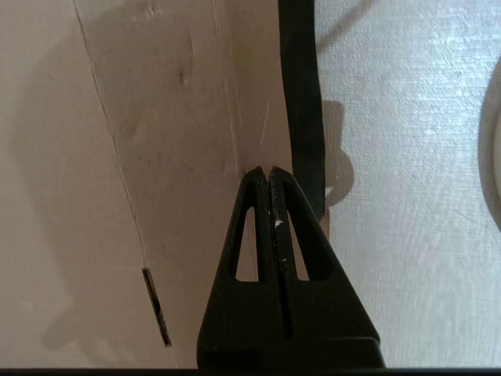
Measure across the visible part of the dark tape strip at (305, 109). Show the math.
Actual size ≈ 2.2 cm
Endpoints: (287, 111), (322, 108)
Apparent size = √((322 − 287)² + (111 − 108)²) = 35 px
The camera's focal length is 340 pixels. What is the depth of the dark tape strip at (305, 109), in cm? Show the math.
Distance = focal length × actual size ÷ apparent size = 340 × 2.2 ÷ 35 = 21.4 cm
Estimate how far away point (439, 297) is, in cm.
24.2
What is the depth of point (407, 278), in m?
0.24
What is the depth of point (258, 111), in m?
0.20
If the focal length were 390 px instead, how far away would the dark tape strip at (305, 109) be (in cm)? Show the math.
Distance = focal length × actual size ÷ apparent size = 390 × 2.2 ÷ 35 = 24.5 cm
